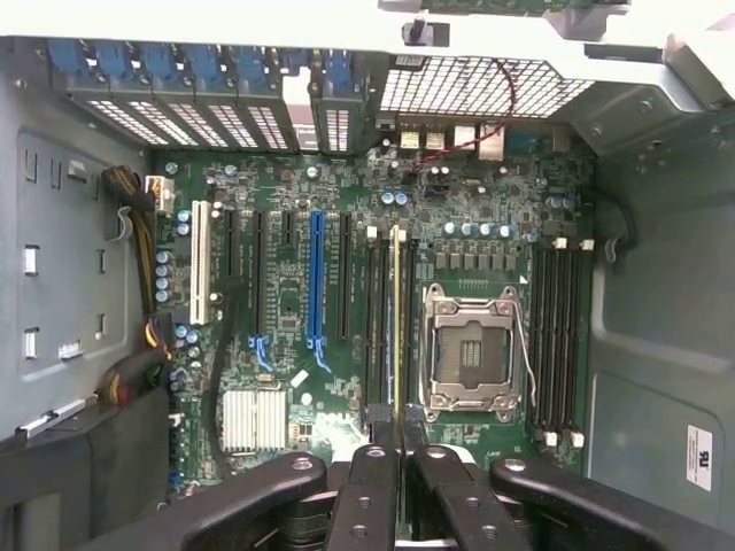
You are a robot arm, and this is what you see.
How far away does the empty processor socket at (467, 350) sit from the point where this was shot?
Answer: 0.335 metres
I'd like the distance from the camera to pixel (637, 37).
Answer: 0.201 metres
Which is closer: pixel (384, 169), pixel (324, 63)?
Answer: pixel (324, 63)
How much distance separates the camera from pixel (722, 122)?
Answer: 0.208 metres
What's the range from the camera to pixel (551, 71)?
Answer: 0.226 metres
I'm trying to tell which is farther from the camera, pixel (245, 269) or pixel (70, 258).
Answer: pixel (245, 269)
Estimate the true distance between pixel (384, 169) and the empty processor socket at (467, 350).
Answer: 0.147 metres
